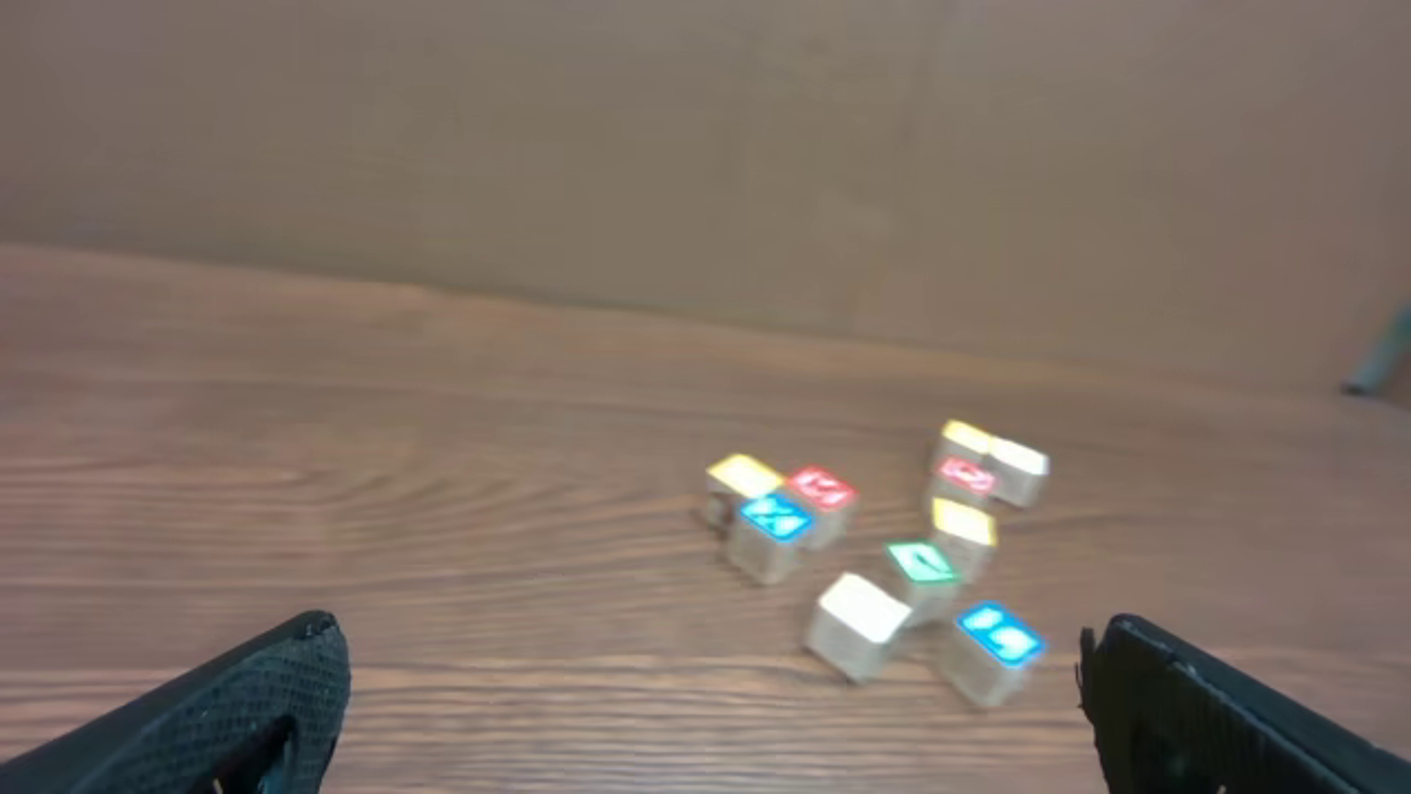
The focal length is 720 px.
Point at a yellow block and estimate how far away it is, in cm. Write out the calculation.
Location: (741, 473)
Endpoints: (723, 460), (769, 490)
Apparent size = √((769 − 723)² + (490 − 460)²) = 55 px
Physical size ≈ 3.0 cm
Distance = focal length × physical size ÷ apparent size = 720 × 3.0 ÷ 55 = 39.3 cm
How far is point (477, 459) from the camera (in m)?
0.40
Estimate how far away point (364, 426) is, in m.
0.41
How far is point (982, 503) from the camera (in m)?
0.47
